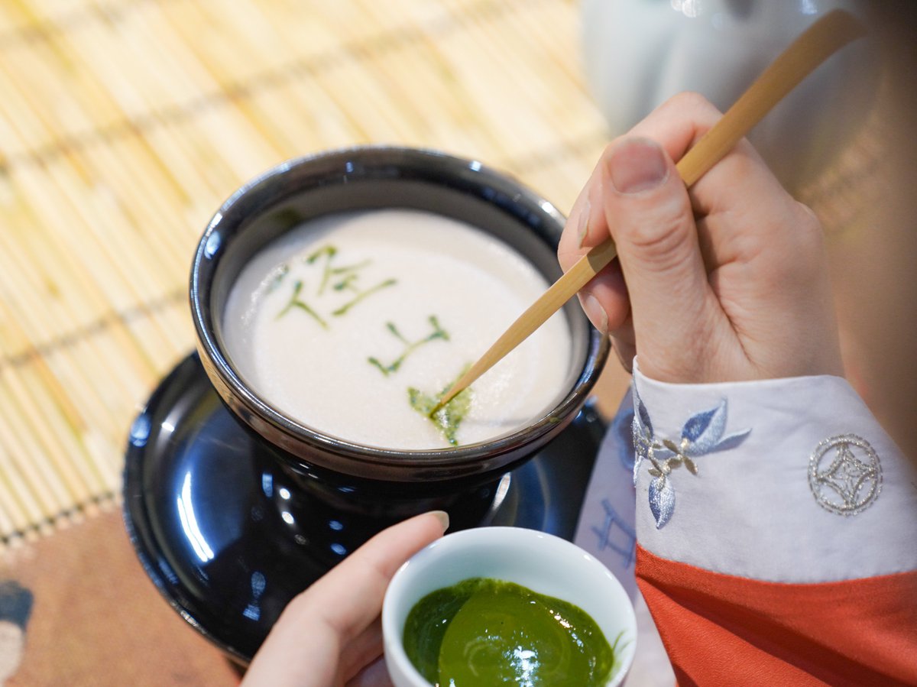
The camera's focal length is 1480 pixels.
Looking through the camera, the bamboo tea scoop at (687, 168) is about 40.2cm away.
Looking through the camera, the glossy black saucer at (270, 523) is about 48.8cm away.
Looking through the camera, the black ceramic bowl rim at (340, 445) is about 41.4cm away.
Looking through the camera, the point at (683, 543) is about 42.3cm away.
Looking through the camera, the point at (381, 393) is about 46.1cm away.
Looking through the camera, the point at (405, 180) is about 50.0cm away.
